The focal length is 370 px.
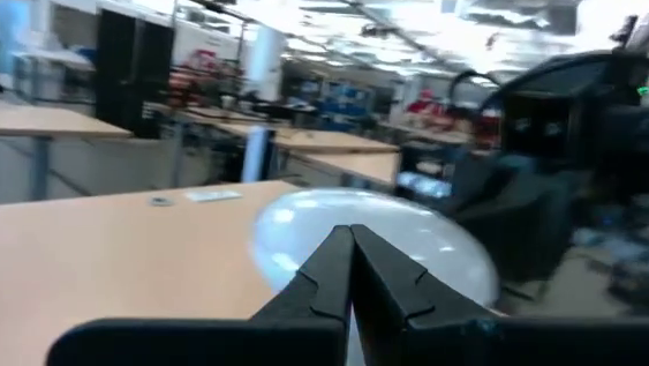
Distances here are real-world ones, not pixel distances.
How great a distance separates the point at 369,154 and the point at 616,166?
2886mm

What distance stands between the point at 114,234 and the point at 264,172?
1.505 meters

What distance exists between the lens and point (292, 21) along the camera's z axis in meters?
5.276

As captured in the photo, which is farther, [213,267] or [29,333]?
[213,267]

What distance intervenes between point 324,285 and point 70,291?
69.6cm

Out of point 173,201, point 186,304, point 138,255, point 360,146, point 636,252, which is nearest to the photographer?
point 636,252

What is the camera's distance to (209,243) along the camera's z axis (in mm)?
893

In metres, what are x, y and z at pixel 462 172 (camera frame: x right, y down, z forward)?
(0.081, -0.006, 0.221)

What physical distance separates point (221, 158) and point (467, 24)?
357.1 centimetres

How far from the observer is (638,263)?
184 mm

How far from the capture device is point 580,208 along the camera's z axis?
0.195m

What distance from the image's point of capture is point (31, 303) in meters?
0.557

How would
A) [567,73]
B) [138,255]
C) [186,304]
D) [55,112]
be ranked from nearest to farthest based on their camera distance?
[567,73] < [186,304] < [138,255] < [55,112]

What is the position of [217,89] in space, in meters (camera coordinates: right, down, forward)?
(-1.032, -0.898, 3.559)

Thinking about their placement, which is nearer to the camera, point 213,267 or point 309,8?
point 213,267

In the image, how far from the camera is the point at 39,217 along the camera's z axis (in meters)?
0.836

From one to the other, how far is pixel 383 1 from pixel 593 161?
5403mm

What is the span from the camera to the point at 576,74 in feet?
0.733

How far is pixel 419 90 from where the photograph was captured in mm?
5156

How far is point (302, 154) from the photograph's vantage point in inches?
96.98

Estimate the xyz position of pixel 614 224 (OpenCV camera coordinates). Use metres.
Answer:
(0.150, 0.021, 0.193)

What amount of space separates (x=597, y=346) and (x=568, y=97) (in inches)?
8.25

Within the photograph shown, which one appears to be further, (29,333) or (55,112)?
(55,112)
